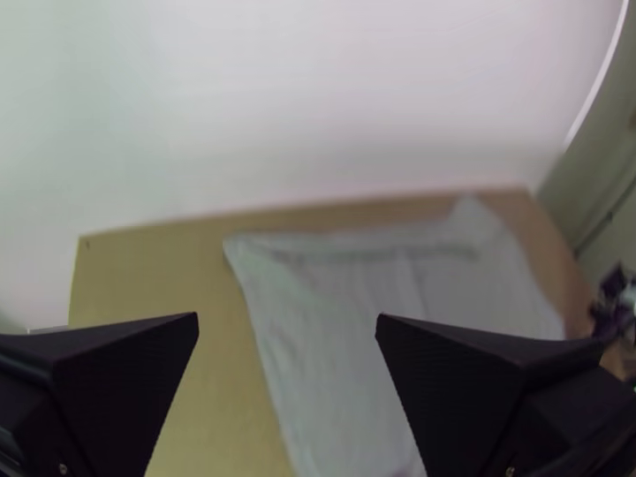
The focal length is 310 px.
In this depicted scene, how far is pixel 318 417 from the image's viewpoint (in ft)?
1.156

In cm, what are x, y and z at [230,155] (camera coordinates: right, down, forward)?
(-13.7, -13.3, 46.1)

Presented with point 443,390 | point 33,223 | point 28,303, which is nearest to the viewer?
point 443,390

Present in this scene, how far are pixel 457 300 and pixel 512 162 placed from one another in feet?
1.837

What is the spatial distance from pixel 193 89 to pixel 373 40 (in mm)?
272

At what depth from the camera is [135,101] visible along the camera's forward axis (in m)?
0.326

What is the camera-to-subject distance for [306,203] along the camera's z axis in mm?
584

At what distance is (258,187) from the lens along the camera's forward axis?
53.4cm

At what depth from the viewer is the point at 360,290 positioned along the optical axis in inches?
19.26

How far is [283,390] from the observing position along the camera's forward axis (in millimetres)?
368

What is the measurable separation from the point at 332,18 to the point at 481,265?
534mm

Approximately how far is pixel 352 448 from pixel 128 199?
0.513m

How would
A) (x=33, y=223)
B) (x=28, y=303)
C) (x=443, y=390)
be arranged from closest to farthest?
(x=443, y=390), (x=33, y=223), (x=28, y=303)

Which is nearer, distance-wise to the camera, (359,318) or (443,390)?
(443,390)

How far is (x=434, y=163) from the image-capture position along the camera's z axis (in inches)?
25.85

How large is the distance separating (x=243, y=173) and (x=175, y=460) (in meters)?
0.452

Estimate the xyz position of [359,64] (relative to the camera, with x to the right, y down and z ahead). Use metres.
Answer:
(0.068, -0.266, 0.410)

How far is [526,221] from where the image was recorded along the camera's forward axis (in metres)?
0.720

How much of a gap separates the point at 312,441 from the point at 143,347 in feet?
1.167

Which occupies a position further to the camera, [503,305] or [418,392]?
[503,305]

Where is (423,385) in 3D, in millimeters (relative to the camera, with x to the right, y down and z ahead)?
(31, 42, 76)

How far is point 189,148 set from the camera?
0.421 metres

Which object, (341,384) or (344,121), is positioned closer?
(341,384)
